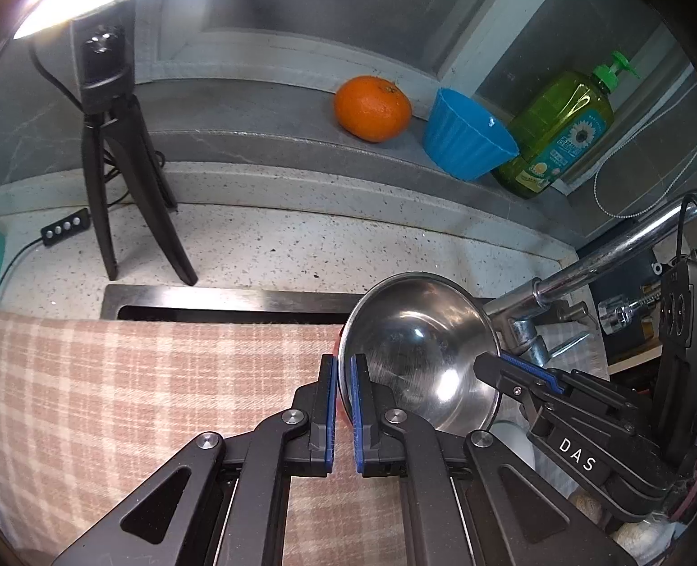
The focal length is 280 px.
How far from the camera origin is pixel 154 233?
156 mm

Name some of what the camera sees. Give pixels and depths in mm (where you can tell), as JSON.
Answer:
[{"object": "pink checked cloth", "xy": [146, 387], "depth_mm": 146}, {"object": "shiny steel bowl", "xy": [421, 351], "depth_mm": 168}, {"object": "black tripod", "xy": [139, 171], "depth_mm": 115}, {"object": "chrome faucet", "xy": [611, 257]}, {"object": "green soap bottle", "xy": [561, 135]}, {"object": "blue fluted bowl", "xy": [466, 135], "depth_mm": 223}]

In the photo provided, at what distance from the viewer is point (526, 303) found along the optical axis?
9.07 inches

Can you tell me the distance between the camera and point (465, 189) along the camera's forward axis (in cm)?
29.8

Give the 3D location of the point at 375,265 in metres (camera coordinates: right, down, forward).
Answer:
(0.029, -0.019, 0.295)

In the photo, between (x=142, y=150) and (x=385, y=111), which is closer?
(x=142, y=150)

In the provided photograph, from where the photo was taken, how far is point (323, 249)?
0.281 meters

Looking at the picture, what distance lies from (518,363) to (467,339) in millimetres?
39

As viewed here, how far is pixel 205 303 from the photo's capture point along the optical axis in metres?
0.214

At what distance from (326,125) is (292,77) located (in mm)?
90

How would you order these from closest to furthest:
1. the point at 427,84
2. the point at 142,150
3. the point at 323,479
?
the point at 142,150, the point at 323,479, the point at 427,84

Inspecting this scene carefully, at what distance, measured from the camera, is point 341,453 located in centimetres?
17.2

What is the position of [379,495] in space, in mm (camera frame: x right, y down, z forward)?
(24, 160, 164)

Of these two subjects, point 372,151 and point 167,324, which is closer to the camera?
point 167,324

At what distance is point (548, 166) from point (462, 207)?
0.140 meters

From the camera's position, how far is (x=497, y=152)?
22.5 centimetres

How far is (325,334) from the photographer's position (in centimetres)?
21.0

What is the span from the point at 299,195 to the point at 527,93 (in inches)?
14.49
